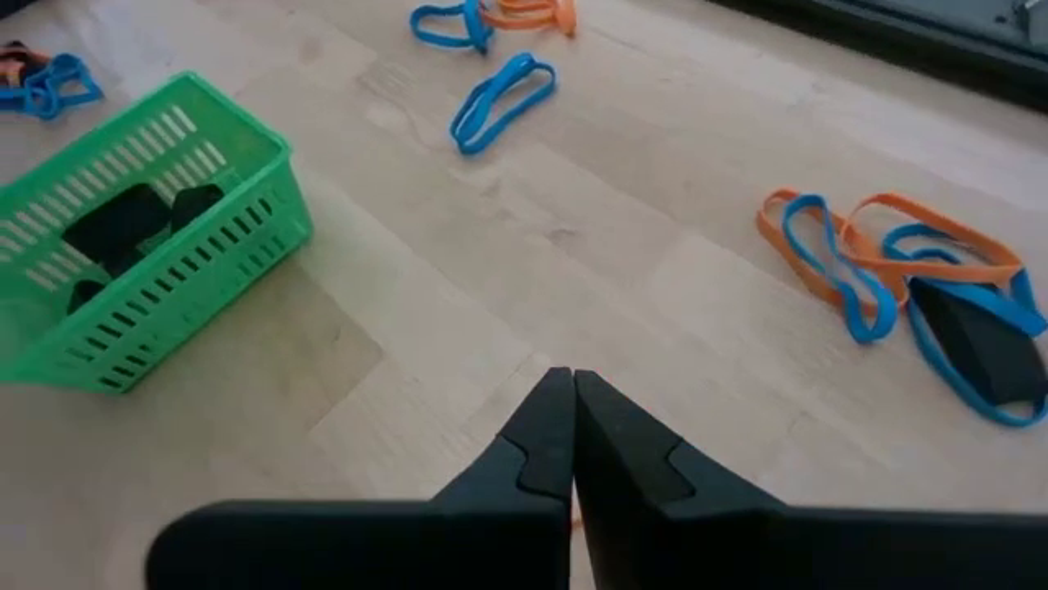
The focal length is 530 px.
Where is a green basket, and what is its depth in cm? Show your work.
Pixel: (184, 141)
Endpoints: (55, 156), (199, 328)
Size in the image = √((199 - 55)² + (328 - 156)²) = 224 px
Actual size ≈ 11.6 cm
Distance from the camera = focal length · actual size / size in the image = 530 · 11.6 / 224 = 27.4 cm
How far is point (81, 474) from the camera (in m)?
0.236
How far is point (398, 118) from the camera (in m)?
0.327
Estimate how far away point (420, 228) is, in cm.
27.9
